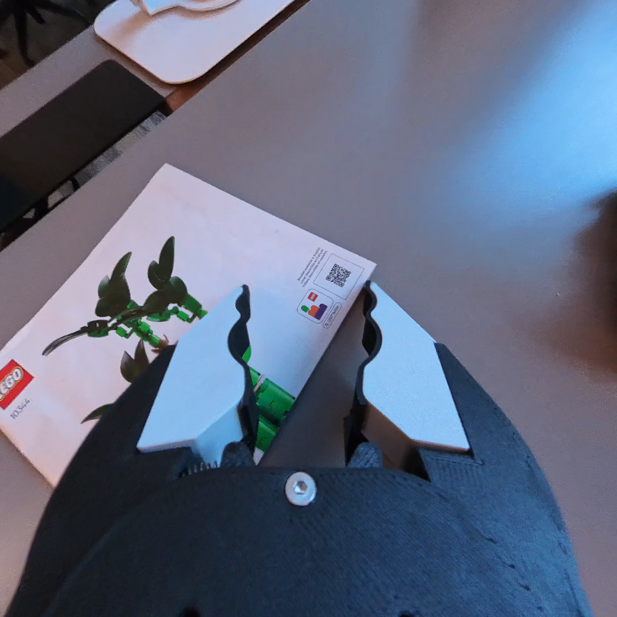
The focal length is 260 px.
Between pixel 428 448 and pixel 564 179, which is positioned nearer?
pixel 428 448

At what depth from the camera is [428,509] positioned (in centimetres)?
4.7

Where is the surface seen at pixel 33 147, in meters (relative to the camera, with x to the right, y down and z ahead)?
(-0.239, -0.140, 0.224)

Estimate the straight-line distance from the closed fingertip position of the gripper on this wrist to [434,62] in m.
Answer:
0.203

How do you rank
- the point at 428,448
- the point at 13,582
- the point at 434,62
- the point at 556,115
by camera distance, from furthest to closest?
1. the point at 434,62
2. the point at 556,115
3. the point at 13,582
4. the point at 428,448

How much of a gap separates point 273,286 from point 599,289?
178mm

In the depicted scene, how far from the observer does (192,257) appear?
0.172 m

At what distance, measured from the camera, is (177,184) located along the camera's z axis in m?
0.191

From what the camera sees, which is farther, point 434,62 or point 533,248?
point 434,62

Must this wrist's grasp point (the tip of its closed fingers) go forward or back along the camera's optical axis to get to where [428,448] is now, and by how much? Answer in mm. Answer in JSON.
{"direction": "back", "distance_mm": 92}

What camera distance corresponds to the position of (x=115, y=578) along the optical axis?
0.040 m

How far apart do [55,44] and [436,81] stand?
2426 millimetres

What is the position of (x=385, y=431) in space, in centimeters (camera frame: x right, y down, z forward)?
(2.0, 3.2, 6.6)

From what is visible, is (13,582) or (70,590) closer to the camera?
(70,590)

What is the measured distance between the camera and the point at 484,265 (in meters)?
0.149

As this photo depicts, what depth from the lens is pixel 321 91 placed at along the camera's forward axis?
0.666 feet

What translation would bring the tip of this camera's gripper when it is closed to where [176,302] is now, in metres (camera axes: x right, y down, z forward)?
(-0.083, 0.011, 0.012)

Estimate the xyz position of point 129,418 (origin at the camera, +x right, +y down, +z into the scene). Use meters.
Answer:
(-0.046, 0.029, 0.067)

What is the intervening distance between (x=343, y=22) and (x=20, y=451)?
389 millimetres

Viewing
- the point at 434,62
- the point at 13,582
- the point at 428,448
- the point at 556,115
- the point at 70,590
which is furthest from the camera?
the point at 434,62

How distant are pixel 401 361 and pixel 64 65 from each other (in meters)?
0.409

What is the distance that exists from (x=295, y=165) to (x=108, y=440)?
0.610 feet

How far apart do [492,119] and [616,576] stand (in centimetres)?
24.8

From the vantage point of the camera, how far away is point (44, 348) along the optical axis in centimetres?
16.5

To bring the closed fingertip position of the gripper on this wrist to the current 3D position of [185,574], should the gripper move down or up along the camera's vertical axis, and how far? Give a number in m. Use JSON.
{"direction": "down", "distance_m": 0.056}

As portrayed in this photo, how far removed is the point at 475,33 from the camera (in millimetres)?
200

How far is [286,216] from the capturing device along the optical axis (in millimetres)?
174
